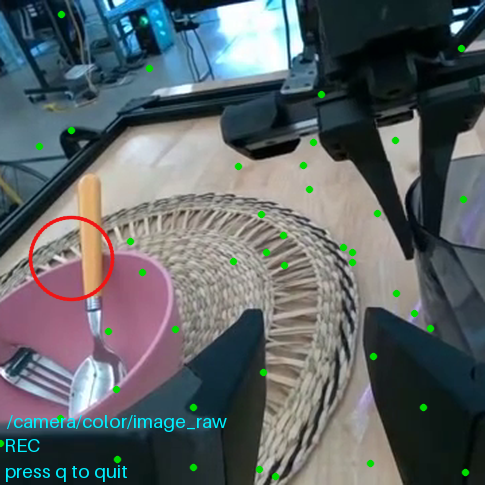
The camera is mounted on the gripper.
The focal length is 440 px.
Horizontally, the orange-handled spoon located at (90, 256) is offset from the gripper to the left.
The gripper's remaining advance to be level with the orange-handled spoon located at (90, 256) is 191 mm.
